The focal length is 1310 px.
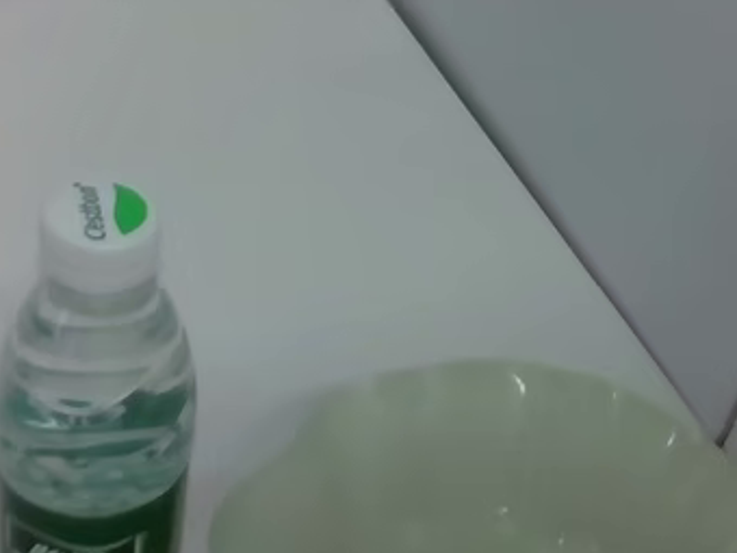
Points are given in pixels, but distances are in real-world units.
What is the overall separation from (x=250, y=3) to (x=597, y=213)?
0.872 ft

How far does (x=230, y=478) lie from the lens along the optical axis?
0.525m

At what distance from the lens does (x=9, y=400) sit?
0.395 m

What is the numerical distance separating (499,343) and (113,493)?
0.246 metres

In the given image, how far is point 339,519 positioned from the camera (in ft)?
1.574

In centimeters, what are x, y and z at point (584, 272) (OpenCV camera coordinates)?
(10.8, -0.2, 65.0)

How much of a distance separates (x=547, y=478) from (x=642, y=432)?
4.1 cm

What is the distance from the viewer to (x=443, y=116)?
73.0cm

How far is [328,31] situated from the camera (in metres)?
0.775

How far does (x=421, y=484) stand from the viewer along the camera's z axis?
501 mm

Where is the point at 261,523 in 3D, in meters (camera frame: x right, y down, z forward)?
(-0.036, 0.084, 0.451)

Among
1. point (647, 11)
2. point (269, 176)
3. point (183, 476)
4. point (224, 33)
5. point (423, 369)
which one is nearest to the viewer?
point (183, 476)

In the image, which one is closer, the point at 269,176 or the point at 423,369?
the point at 423,369

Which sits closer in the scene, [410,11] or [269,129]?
[269,129]

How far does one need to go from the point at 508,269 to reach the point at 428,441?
0.539 feet

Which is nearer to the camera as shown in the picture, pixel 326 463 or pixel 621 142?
pixel 326 463

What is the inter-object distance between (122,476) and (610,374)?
27.4cm

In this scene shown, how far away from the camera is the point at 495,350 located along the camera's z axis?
60.1cm

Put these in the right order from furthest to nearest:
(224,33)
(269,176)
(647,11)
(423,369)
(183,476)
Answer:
(224,33)
(269,176)
(647,11)
(423,369)
(183,476)

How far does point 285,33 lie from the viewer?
2.511 ft

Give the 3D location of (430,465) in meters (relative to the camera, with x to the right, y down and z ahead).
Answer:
(0.024, 0.072, 0.501)

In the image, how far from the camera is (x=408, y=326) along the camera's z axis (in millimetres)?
604

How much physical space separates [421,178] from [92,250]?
1.125 ft
